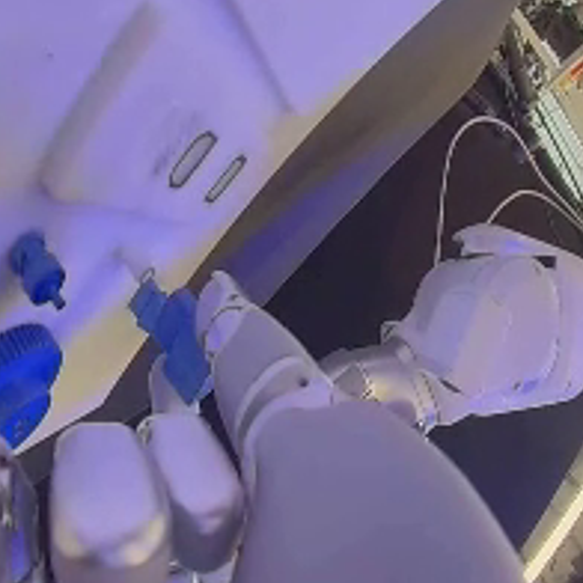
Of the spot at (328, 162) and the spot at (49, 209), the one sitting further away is the spot at (328, 162).
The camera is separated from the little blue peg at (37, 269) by 4.5 inches.
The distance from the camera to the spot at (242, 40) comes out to 5.3 inches.
